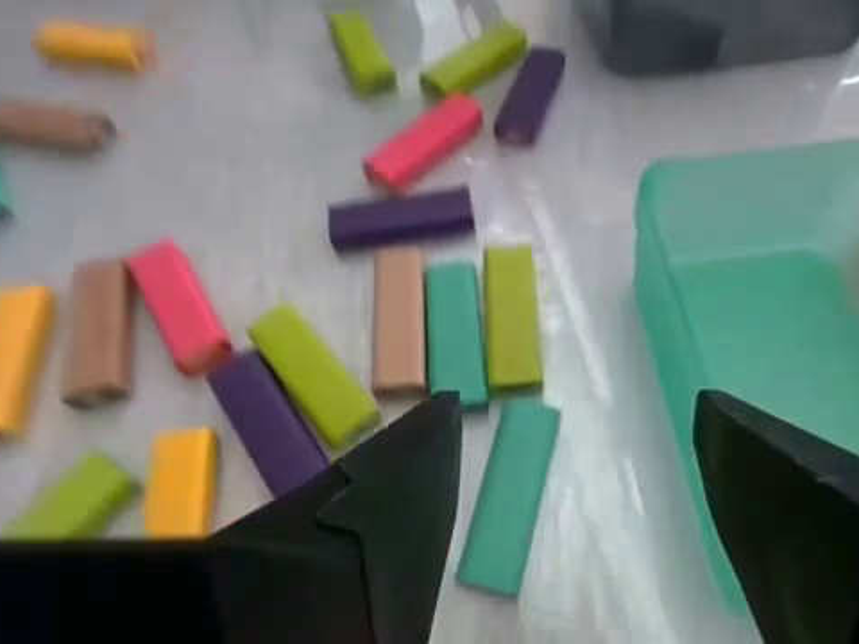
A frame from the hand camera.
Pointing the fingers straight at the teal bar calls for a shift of 1.4cm left and 9.0cm down.
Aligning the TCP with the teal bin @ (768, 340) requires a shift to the right.
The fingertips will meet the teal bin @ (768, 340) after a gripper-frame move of 11.2cm right, 5.1cm down and 16.6cm forward.
